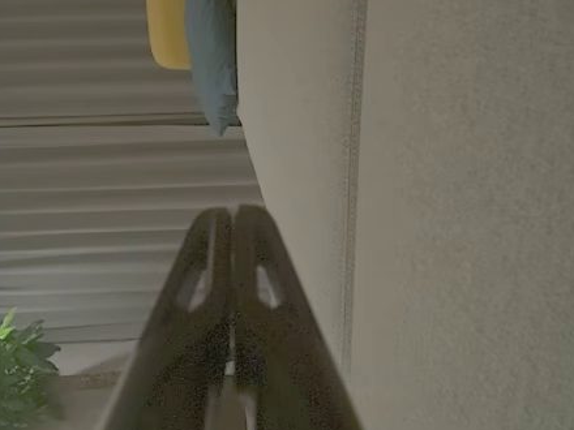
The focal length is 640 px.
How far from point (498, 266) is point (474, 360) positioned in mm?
47

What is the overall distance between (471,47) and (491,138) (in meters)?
0.038

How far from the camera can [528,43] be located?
20.9 centimetres

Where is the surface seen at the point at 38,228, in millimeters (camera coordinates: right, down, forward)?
(-1629, 92, 4086)

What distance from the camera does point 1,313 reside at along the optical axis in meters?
4.283

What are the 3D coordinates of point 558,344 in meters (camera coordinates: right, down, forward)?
(0.083, 0.040, 0.209)

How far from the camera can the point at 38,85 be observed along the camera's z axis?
12.248 feet

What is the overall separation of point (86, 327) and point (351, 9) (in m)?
4.197

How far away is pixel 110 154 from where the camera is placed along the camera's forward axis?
395.2 cm

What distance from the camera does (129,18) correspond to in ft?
11.979

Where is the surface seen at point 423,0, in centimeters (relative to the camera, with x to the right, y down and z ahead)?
(6.1, -9.7, 29.0)

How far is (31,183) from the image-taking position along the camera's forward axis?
155.96 inches

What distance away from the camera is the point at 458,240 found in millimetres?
271

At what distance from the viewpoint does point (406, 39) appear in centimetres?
31.8

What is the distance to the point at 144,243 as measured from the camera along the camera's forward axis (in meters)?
4.236

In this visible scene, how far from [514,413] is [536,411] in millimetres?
14

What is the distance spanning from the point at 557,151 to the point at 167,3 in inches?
111.11
